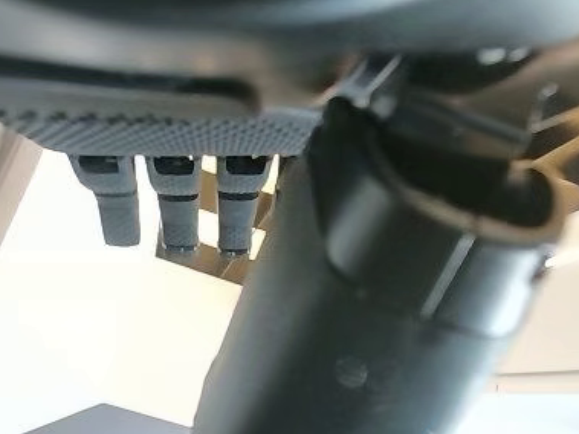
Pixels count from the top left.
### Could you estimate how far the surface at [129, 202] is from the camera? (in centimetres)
14.7

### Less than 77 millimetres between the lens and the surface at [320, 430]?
yep

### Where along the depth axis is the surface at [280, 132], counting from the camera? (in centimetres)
8.7

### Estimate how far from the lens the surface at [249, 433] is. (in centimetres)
6.3

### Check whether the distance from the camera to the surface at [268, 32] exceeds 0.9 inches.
yep

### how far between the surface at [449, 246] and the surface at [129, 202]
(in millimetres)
117

